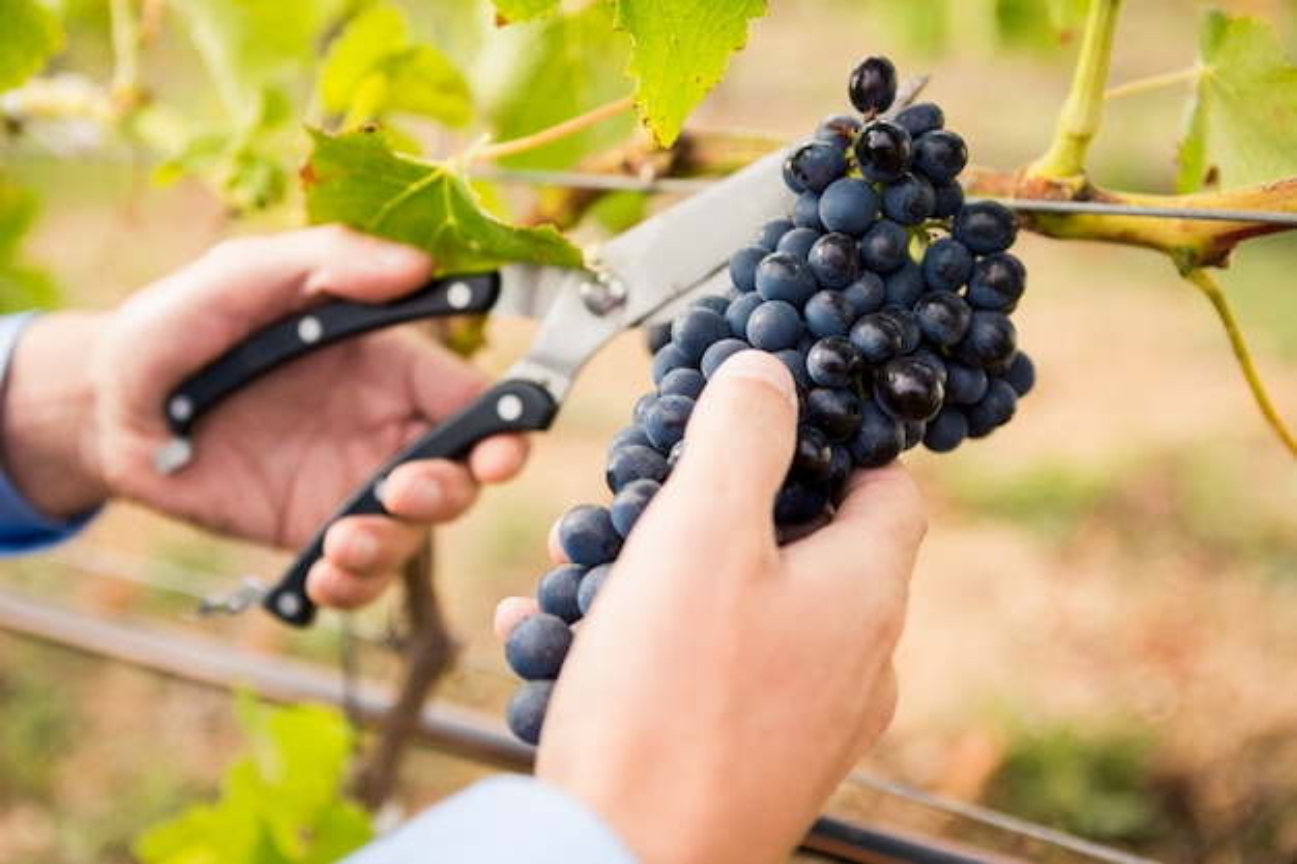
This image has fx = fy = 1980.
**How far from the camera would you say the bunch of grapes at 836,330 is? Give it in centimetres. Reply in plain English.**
The estimated depth of the bunch of grapes at 836,330 from the camera is 43.0 cm.

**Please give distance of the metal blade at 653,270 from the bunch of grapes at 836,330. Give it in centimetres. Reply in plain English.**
The distance separating the metal blade at 653,270 and the bunch of grapes at 836,330 is roughly 10.4 cm.

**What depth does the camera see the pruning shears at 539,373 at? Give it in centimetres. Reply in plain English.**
Looking through the camera, the pruning shears at 539,373 is about 55.0 cm away.

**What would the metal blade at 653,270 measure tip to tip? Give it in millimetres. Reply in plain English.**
From one end to the other, the metal blade at 653,270 is roughly 93 mm.

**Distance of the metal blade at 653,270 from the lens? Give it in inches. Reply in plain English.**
The distance from the camera to the metal blade at 653,270 is 20.6 in.

